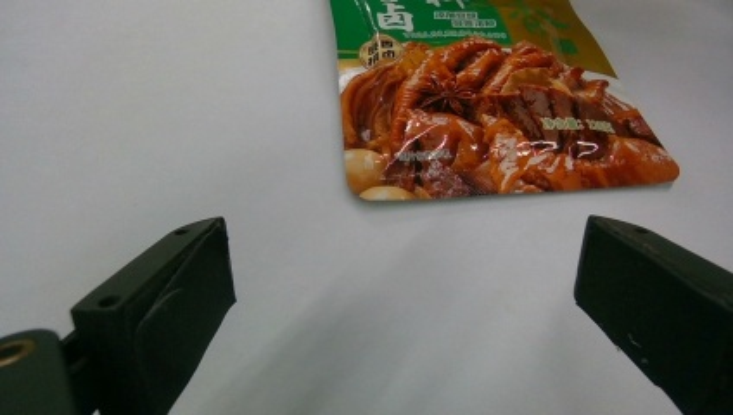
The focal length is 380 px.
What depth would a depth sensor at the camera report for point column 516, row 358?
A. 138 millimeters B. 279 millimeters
A
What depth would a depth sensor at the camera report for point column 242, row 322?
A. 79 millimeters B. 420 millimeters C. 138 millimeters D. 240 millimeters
C
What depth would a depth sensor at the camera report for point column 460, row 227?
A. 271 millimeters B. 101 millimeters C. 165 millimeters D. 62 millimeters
C
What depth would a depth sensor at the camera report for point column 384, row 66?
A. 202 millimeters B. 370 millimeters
A
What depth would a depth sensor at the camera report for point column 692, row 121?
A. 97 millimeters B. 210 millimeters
B
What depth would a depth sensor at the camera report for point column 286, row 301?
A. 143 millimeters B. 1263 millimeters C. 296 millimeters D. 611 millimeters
A
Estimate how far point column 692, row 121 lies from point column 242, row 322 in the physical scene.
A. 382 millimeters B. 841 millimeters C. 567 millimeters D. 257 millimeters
D
